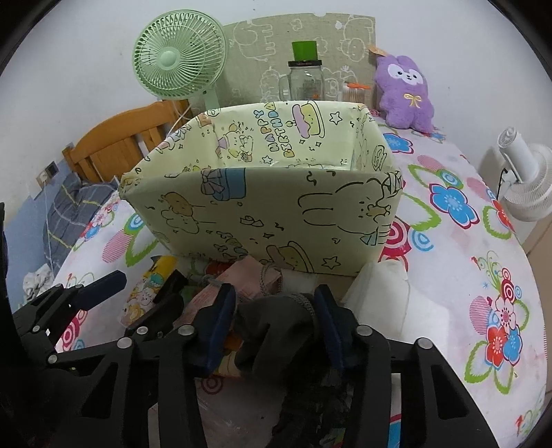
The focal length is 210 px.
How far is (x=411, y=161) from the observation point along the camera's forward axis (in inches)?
10.62

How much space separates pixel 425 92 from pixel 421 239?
1.333 feet

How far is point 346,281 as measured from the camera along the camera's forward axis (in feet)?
0.504

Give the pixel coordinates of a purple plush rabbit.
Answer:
[407,93]

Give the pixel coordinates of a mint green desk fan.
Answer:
(179, 59)

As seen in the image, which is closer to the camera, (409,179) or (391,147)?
(409,179)

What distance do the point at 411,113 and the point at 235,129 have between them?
37.3cm

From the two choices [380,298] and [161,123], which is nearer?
[380,298]

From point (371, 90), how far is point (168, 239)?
586 millimetres

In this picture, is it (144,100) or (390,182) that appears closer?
(390,182)

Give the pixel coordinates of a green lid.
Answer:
(305, 51)

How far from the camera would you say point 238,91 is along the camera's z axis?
0.505m

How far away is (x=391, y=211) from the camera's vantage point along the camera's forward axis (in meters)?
0.103

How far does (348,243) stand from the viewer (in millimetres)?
130

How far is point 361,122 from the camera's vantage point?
0.558 ft

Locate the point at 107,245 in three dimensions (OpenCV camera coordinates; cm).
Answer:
(-24.2, 1.3, 23.9)

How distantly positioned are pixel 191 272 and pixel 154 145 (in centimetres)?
69.7

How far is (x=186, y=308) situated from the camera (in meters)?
0.135

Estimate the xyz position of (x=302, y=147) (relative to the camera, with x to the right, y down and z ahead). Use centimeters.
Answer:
(3.3, -10.3, 23.1)

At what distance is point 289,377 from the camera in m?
0.097

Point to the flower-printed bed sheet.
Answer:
(459, 276)
